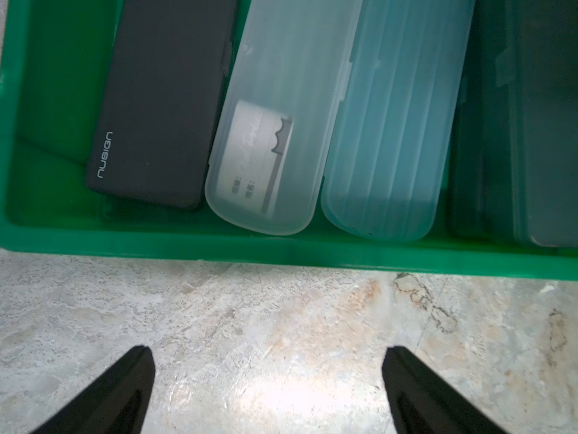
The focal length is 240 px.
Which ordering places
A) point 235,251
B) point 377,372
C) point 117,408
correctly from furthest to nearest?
point 377,372
point 235,251
point 117,408

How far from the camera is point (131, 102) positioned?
5.62 inches

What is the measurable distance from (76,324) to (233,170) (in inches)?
5.75

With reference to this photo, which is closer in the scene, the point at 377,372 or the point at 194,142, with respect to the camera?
the point at 194,142

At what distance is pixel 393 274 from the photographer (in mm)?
185

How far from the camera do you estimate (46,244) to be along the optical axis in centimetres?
10.1

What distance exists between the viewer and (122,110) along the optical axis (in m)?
0.142

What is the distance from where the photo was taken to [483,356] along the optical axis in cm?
19.1

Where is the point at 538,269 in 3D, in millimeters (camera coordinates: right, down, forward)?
(127, 25, 134)

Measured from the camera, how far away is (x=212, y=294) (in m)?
0.168

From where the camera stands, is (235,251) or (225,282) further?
(225,282)

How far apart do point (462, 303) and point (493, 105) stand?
0.128m

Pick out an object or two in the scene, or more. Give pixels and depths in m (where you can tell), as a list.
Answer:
- clear pencil case (278,131)
- pale blue pencil case (392,143): 0.169 m
- black pencil case (158,113): 0.145 m
- tabletop (188,331): 0.163 m
- storage box (263,256): 0.116 m

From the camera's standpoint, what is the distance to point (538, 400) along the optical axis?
0.646ft

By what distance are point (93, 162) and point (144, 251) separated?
74mm

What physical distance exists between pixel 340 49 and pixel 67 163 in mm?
187

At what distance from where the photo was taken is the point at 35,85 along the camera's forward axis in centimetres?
11.3

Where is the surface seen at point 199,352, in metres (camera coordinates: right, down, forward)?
(-0.062, 0.088, 0.163)
